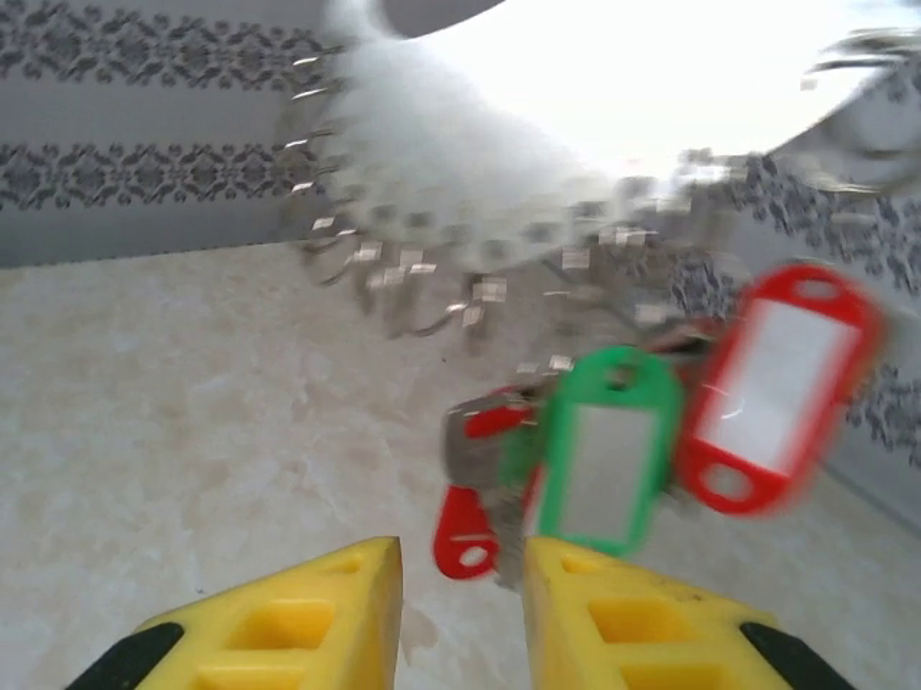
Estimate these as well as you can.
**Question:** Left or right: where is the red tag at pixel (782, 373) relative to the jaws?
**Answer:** right

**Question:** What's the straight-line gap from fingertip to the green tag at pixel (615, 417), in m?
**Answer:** 0.038

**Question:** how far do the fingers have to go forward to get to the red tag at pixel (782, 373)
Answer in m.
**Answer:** 0.020

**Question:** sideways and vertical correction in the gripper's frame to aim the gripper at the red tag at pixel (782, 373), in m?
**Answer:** right: 0.057, up: 0.025

